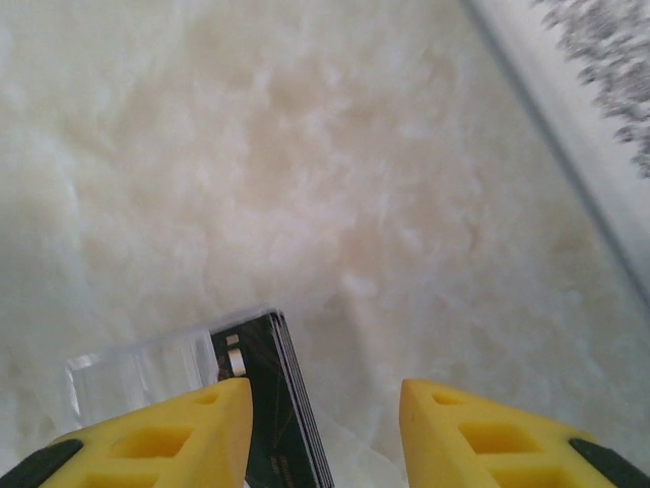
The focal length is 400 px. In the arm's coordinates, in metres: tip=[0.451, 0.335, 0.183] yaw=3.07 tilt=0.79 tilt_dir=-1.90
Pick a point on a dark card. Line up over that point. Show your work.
Dark card: at (269, 407)
Spot straight below the gripper: (271, 386)
Error right in the image ≈ 0.000 m
Error up in the image ≈ -0.010 m
Image right, in the arm's axes = (cos(yaw), sin(yaw)) = (cos(3.07), sin(3.07)) = (-0.997, 0.072)
Image up, in the arm's axes = (-sin(yaw), cos(yaw)) = (-0.072, -0.997)
Move = error right × image right + error up × image up = 0.000 × (-0.997, 0.072) + (-0.010) × (-0.072, -0.997) = (0.001, 0.010) m
Goal = tip + move = (0.451, 0.335) + (0.001, 0.010) = (0.452, 0.345) m
Distance to move = √(0.001² + 0.010²) = 0.010 m
Lined up before moving (within 0.02 m)? 0.010 < 0.02, so yes
